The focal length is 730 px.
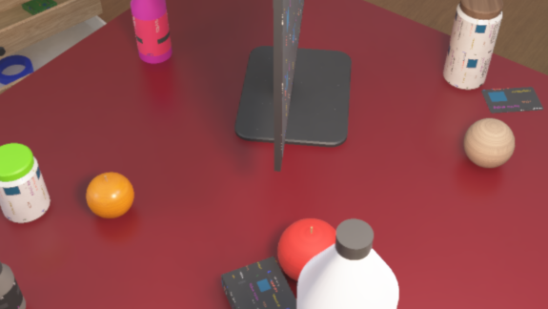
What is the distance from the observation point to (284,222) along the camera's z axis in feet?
3.22

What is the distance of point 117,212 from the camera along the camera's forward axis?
960 millimetres

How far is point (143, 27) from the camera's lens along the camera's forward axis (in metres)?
1.16

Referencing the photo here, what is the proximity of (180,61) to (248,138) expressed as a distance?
0.22 meters

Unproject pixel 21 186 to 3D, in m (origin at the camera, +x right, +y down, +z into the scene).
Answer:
(-0.318, 0.040, 0.930)

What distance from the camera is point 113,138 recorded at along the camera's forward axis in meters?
1.09

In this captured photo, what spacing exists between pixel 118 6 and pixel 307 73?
62.74 inches

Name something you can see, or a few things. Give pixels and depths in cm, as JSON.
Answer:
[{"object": "ball", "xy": [489, 143], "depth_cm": 99.8}, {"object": "jar", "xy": [473, 38], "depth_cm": 108.4}, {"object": "box", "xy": [261, 302], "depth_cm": 86.4}]

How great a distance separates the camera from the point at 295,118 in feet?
3.62

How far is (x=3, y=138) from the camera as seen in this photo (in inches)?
42.94

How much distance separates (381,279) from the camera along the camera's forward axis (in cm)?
60.7

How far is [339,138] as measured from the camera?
1.07 meters

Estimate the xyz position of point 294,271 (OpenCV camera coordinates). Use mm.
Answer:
(24, 140, 876)
